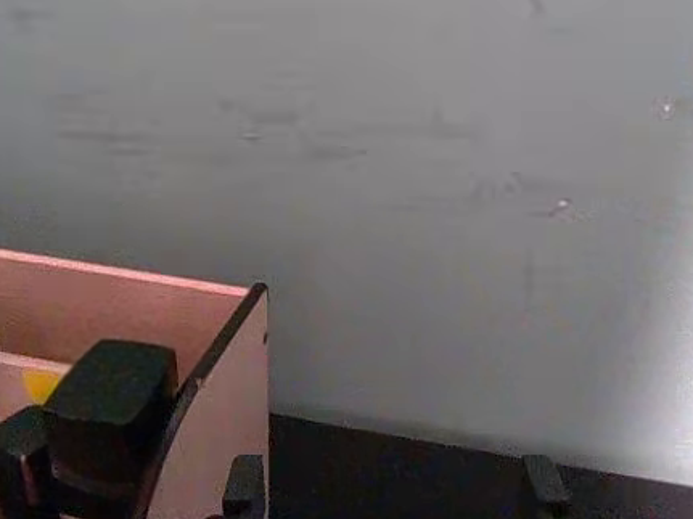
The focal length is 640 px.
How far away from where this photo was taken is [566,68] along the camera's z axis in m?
0.285

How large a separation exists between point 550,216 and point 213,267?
189mm

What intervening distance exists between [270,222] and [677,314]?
22.2 centimetres

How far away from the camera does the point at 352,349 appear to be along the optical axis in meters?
0.375

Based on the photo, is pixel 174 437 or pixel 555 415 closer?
pixel 174 437

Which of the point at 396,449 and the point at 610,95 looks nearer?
the point at 610,95

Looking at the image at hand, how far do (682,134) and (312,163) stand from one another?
17.7cm

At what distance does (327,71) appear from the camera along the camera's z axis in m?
0.307

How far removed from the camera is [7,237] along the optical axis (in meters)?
0.389

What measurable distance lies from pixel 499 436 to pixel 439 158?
17.8 centimetres

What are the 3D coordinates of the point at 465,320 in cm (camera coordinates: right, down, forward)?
(6.6, 3.4, 35.2)

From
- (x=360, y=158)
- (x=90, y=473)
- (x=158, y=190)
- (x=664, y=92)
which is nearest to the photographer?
(x=90, y=473)

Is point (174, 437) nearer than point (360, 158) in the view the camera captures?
Yes

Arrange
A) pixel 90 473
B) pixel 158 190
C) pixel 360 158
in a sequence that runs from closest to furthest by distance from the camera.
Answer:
1. pixel 90 473
2. pixel 360 158
3. pixel 158 190

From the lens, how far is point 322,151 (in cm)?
32.5

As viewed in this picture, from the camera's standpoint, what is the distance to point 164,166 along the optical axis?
34.7cm

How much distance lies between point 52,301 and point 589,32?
26.3cm

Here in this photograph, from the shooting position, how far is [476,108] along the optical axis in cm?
30.1

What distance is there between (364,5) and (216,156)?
110 millimetres

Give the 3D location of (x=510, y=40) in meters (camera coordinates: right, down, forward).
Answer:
(0.074, -0.098, 0.285)

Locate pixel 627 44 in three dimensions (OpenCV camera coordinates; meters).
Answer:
(0.124, -0.095, 0.276)

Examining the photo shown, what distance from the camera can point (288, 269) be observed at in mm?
360

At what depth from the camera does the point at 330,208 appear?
0.339 metres
